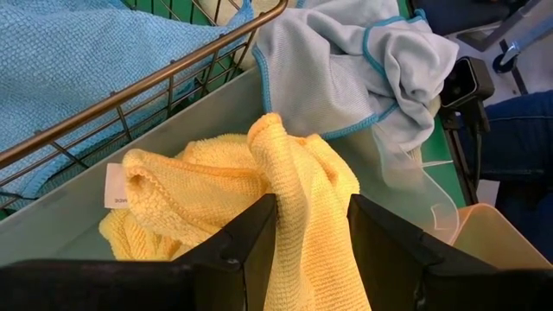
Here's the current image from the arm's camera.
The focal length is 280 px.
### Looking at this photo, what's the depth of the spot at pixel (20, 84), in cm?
12.3

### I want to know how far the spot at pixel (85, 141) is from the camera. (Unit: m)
0.141

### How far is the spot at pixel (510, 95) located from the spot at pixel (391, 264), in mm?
2376

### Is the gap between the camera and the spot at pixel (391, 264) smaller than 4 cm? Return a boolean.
false

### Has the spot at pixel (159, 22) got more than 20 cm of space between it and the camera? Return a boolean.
false

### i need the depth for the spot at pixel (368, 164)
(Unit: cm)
24.6

